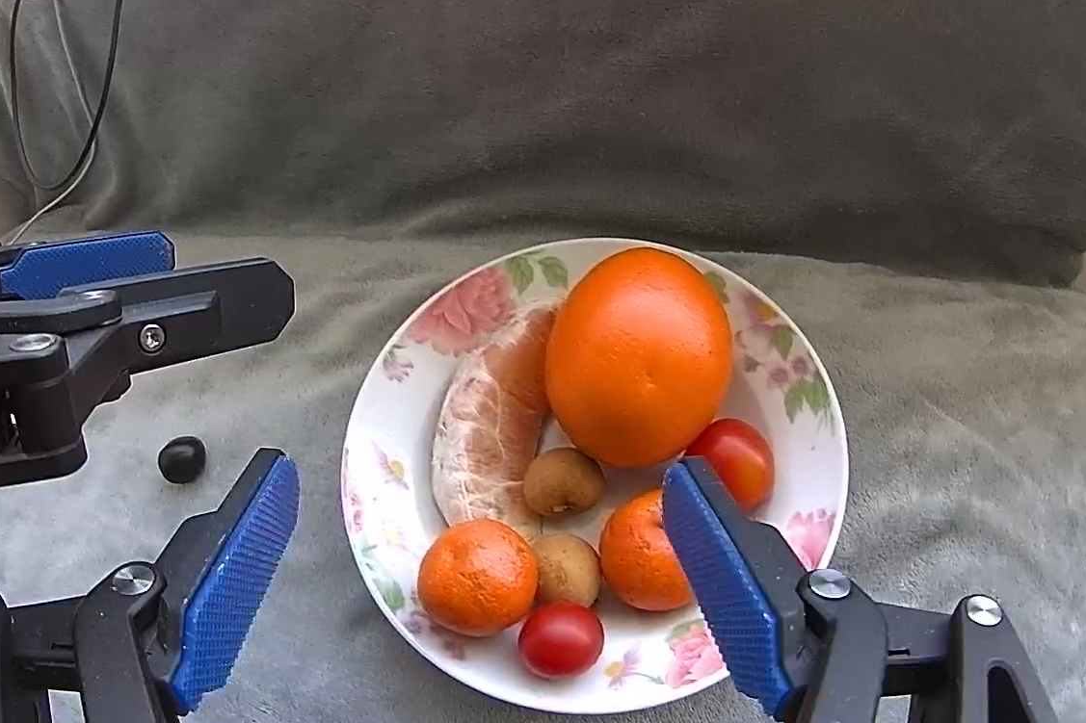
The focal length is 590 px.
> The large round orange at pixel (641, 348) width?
Maybe 0.068 meters.
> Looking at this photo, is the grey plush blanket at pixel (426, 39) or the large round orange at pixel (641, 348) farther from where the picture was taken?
Probably the grey plush blanket.
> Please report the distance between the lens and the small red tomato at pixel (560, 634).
About 0.151 meters from the camera.
